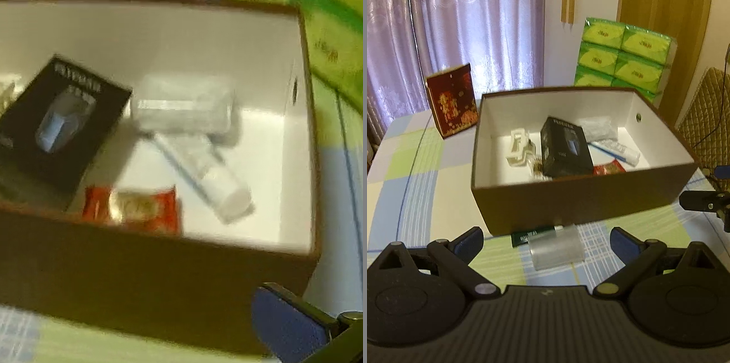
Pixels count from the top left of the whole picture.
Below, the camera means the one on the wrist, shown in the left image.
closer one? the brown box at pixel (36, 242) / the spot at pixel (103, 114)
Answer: brown box at pixel (36, 242)
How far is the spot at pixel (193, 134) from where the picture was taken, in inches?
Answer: 16.3
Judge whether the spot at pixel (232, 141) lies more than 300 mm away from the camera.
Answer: Yes.
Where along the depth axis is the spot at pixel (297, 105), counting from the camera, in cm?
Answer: 36.0
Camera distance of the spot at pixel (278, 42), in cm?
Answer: 39.6
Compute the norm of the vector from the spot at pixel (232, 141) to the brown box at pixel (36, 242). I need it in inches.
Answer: 9.4
